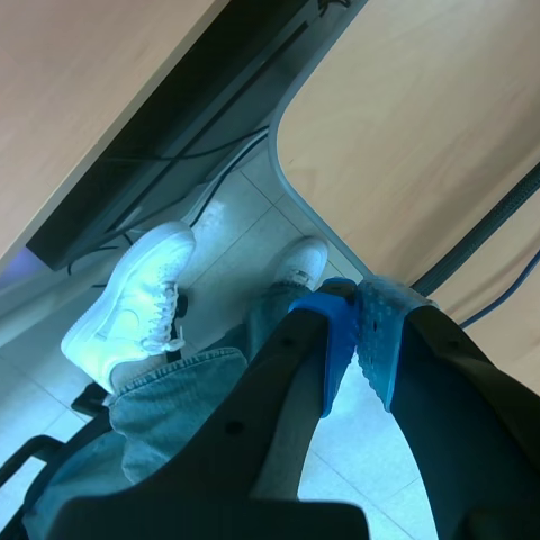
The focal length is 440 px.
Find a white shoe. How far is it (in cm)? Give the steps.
Location: (125, 326)
Edges: (94, 381), (195, 242)
Span in the image = √((195 - 94)² + (381 - 242)²) = 172 px
True span ≈ 25.0 cm
Distance = focal length · true span / span in the image = 440 · 25.0 / 172 = 64.0 cm
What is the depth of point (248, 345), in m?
0.833
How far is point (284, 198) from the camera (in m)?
1.070
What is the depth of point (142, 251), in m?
0.595
